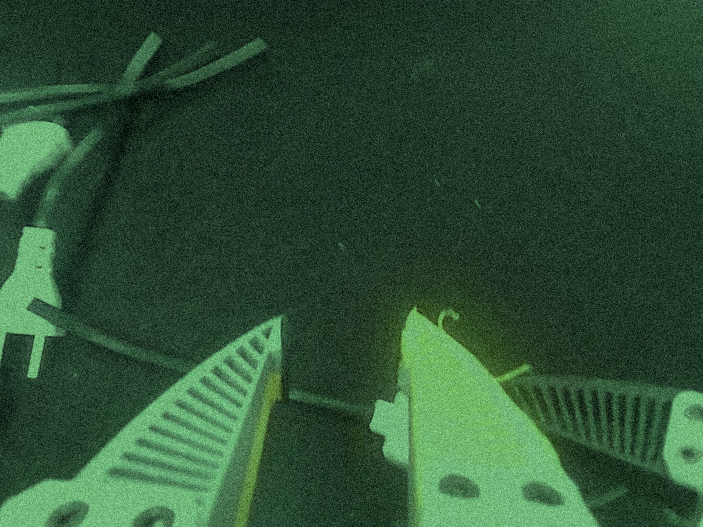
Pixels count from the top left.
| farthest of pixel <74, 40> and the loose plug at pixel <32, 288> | Pixel <74, 40>. |
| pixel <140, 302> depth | 196 millimeters. |
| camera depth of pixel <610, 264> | 248 millimeters. |
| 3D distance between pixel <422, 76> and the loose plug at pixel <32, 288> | 217 millimeters. |
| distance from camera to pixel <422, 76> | 281 millimeters. |
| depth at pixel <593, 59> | 315 millimeters. |
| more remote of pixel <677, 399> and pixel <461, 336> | Pixel <461, 336>. |
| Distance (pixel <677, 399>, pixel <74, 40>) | 283 millimeters. |
